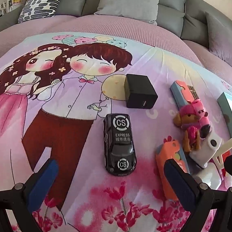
greater camera distance (the spot at pixel [213, 86], the spot at pixel [134, 197]) - the spot at pixel [213, 86]
front-most of the spot at pixel [214, 130], the spot at pixel [64, 152] - the spot at pixel [64, 152]
distance between the spot at pixel [201, 115] and the printed bedsheet located at [8, 126] - 27 centimeters
range the spot at pixel [181, 105] to the spot at pixel [171, 86] - 5 centimeters
depth at the printed bedsheet located at [8, 126] - 13 centimeters
